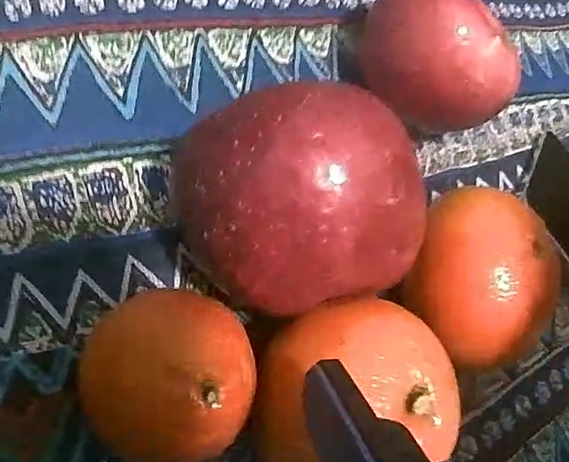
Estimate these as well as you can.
- Give me the depth of the point at x=191, y=27.
- About 20.1 cm.
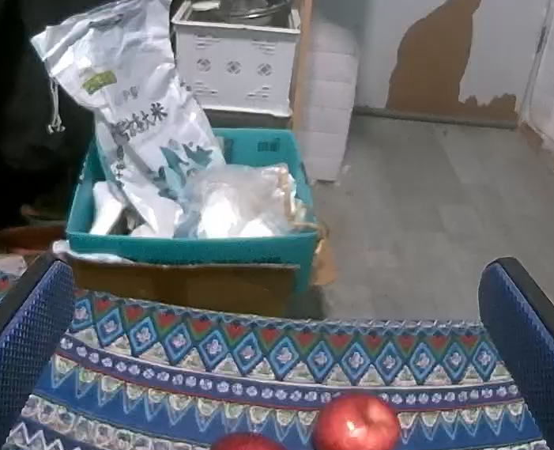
- Give me the depth of the point at x=487, y=170.
- About 153.5 cm.
